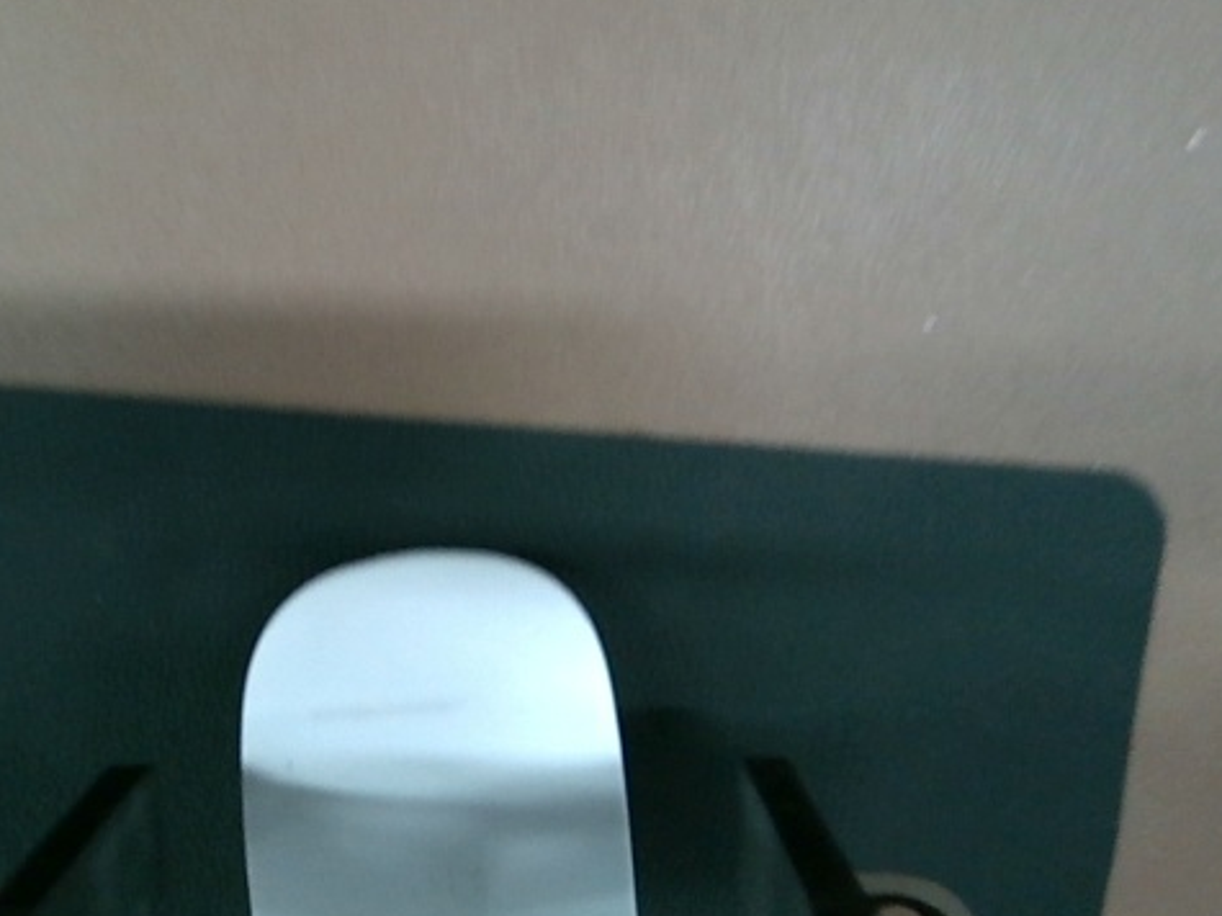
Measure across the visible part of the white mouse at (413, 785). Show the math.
Actual span ≈ 5.8 cm
Edges: (244, 793), (624, 776)
Span in the image = √((624 - 244)² + (793 - 776)²) = 380 px
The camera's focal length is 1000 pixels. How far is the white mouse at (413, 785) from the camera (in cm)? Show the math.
Distance = focal length · actual span / span in the image = 1000 · 5.8 / 380 = 15.3 cm
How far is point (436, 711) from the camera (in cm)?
15.1
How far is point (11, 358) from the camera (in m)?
0.161
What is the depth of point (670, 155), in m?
0.157
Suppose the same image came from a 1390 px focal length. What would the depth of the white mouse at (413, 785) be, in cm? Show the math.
Distance = focal length · actual span / span in the image = 1390 · 5.8 / 380 = 21.2 cm
